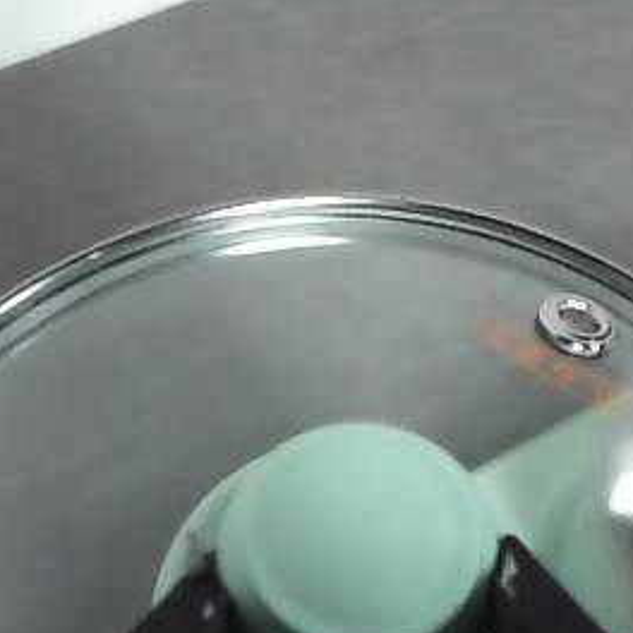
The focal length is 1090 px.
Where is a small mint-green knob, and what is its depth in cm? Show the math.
Position in the image: (356, 547)
Opposite edges: (220, 538), (483, 592)
Apparent size = √((483 − 220)² + (592 − 538)²) = 268 px
Physical size ≈ 2.8 cm
Distance = focal length × physical size / apparent size = 1090 × 2.8 / 268 = 11.4 cm
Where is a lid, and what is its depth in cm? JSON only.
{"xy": [312, 392], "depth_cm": 18.5}
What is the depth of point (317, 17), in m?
0.570
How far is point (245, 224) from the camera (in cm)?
18.7
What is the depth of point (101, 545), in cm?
17.4
